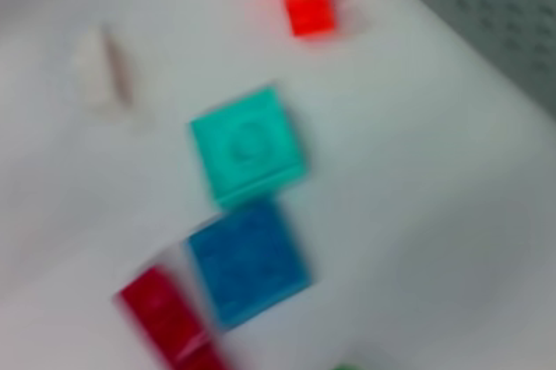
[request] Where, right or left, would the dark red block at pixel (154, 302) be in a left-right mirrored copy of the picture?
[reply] right
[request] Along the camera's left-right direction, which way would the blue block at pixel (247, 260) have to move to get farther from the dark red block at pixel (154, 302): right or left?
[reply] right
